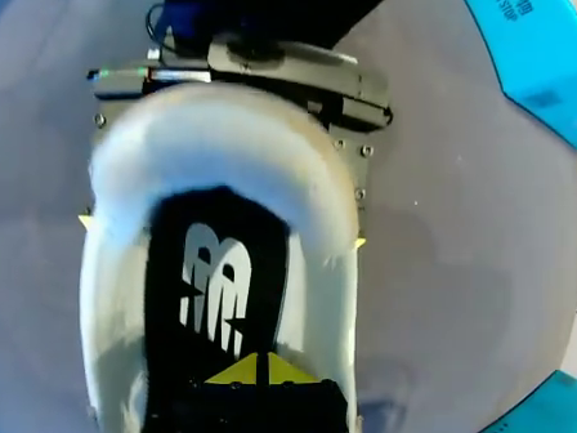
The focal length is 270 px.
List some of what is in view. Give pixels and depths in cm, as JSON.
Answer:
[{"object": "black insole", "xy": [220, 267], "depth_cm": 10.6}]

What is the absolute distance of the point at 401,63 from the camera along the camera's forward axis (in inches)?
6.83

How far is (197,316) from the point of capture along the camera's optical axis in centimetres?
10.4

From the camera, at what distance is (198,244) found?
104 millimetres

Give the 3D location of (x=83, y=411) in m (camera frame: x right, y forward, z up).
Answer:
(-0.155, 0.120, -0.143)

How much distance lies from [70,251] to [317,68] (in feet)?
0.549

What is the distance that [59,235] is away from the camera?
12.5cm

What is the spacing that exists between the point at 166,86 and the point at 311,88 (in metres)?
0.057

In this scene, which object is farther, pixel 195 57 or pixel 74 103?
pixel 74 103

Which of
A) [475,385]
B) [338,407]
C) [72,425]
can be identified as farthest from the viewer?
[475,385]

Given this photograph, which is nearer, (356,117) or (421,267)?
(356,117)

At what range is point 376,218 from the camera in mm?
165

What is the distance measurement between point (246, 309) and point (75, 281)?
0.381 feet

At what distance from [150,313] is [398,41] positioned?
0.248m

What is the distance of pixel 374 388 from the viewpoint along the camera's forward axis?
165mm

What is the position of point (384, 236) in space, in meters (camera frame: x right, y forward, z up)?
(0.062, 0.166, -0.011)

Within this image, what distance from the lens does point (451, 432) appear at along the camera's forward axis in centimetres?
18.8

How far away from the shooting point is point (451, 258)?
178 mm
